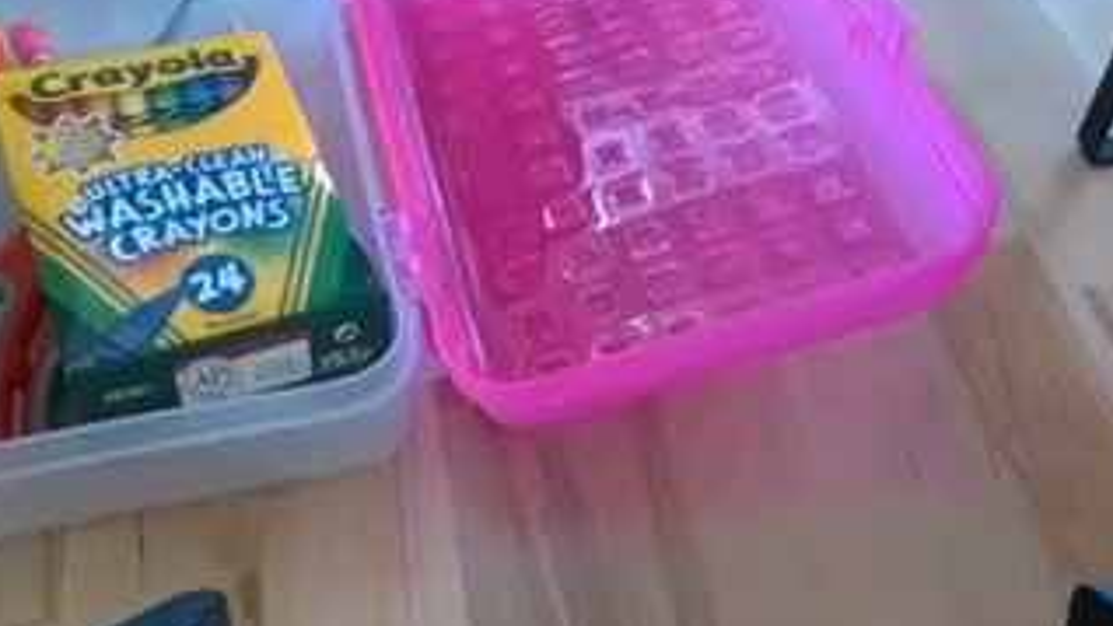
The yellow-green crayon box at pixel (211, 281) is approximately 66 mm in width.
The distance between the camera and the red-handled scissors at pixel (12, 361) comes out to 267 mm.
